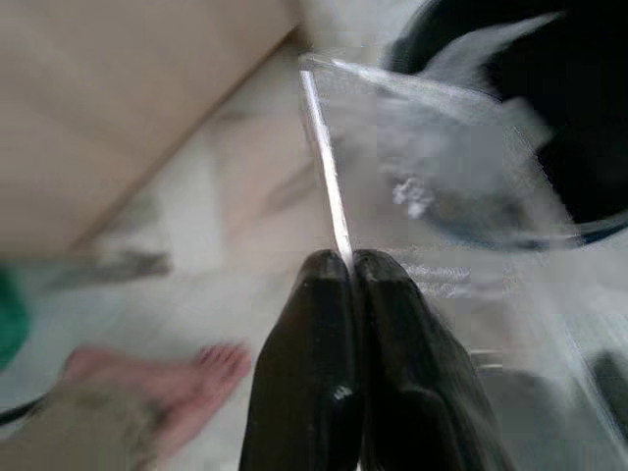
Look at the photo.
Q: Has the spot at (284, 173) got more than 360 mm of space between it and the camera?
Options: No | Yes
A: Yes
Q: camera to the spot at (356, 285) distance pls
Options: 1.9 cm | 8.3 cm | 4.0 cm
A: 8.3 cm
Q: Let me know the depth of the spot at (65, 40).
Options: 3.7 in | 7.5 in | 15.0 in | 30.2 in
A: 15.0 in
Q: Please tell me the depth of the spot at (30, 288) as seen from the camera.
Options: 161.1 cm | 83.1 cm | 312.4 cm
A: 83.1 cm
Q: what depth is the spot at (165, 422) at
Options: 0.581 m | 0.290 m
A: 0.581 m
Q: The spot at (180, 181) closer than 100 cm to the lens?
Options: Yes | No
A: Yes
